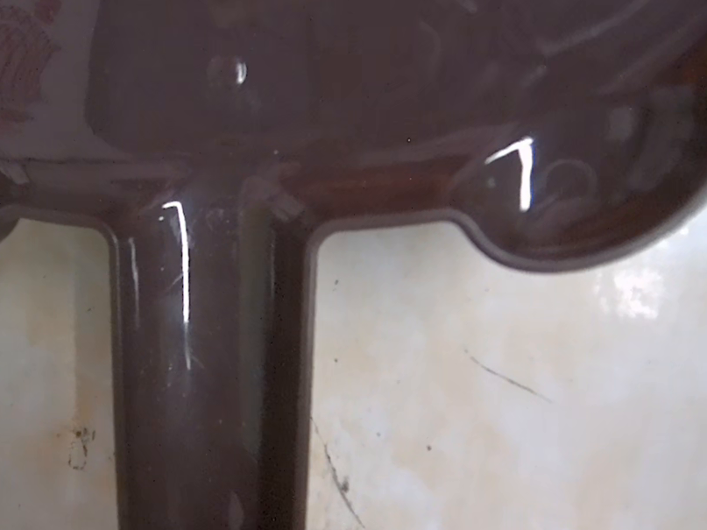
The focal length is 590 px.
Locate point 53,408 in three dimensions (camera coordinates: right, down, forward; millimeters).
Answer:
(-68, 31, 123)

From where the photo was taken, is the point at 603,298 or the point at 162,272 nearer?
the point at 162,272

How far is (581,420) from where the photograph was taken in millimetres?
127

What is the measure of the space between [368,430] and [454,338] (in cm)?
2.5

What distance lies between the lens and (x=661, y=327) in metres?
0.124

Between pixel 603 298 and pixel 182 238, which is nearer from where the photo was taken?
pixel 182 238

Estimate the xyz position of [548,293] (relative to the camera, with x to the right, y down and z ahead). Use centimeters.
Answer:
(3.4, 0.5, 12.1)

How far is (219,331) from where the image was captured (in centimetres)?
8.3

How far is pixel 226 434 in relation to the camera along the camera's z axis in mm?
83

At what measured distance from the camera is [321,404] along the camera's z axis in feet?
0.408

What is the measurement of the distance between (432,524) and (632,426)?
0.041 meters

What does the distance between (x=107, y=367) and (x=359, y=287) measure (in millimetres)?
57

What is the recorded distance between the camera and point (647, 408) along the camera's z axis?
0.127m

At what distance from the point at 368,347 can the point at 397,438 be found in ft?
0.062

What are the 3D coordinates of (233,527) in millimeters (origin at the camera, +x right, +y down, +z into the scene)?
(-17, 35, 83)

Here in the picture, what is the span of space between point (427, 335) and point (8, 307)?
90 mm

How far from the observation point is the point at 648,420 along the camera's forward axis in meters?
0.127

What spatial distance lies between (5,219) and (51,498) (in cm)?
7.7

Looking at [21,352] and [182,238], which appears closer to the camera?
[182,238]

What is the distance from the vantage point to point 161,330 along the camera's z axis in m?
0.081

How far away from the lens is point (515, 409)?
126mm
